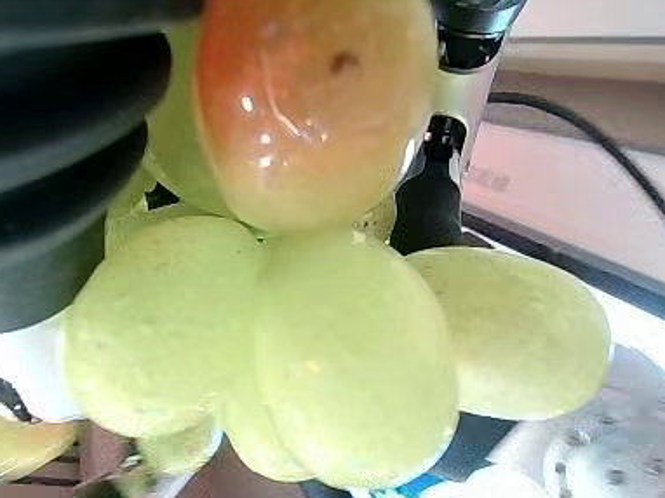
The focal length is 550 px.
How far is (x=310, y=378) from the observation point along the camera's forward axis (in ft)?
0.226

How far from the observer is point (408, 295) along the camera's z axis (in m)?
0.075

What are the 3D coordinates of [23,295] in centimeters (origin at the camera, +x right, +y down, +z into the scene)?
(-3.7, 0.6, 6.4)

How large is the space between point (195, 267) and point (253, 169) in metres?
0.016

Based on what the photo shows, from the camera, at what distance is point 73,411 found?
0.268 ft

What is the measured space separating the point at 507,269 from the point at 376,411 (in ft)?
0.140

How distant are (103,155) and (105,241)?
0.074ft

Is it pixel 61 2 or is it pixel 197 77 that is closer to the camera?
pixel 61 2

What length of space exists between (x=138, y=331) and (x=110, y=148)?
24 millimetres

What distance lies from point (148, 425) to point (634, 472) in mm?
169

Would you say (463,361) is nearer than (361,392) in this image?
No

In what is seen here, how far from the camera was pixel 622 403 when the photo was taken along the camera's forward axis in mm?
186

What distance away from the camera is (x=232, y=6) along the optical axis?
0.066 metres

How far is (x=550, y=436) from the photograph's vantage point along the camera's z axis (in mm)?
188

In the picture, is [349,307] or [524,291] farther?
[524,291]

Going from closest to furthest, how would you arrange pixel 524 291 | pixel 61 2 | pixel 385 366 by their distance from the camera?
pixel 61 2, pixel 385 366, pixel 524 291

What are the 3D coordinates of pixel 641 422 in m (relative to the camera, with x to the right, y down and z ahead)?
(0.101, 0.057, 0.184)

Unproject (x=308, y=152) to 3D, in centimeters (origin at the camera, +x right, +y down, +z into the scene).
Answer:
(-0.3, -1.1, 6.8)

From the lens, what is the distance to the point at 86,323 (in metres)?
0.070

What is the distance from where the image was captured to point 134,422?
7.3 cm

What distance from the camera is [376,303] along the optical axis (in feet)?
0.237

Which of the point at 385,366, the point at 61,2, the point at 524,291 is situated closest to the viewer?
the point at 61,2
